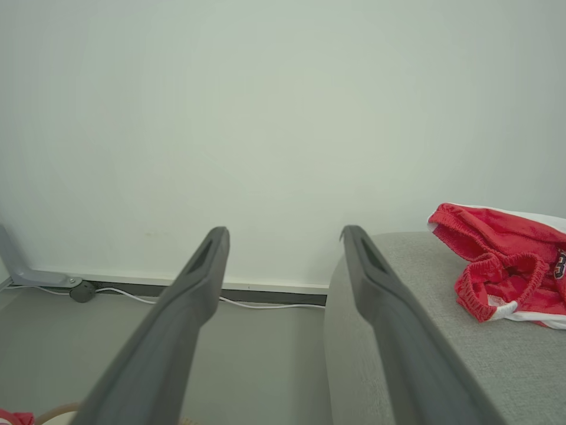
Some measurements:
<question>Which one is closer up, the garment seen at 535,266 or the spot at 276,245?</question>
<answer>the garment seen at 535,266</answer>
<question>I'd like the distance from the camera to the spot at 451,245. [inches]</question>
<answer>approximately 15.3 in</answer>
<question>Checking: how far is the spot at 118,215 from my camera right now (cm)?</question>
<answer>approximately 73.0 cm</answer>
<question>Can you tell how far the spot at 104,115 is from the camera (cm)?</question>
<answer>approximately 61.9 cm</answer>
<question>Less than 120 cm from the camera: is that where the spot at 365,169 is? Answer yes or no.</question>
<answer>yes</answer>
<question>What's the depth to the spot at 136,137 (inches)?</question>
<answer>approximately 25.0 in</answer>
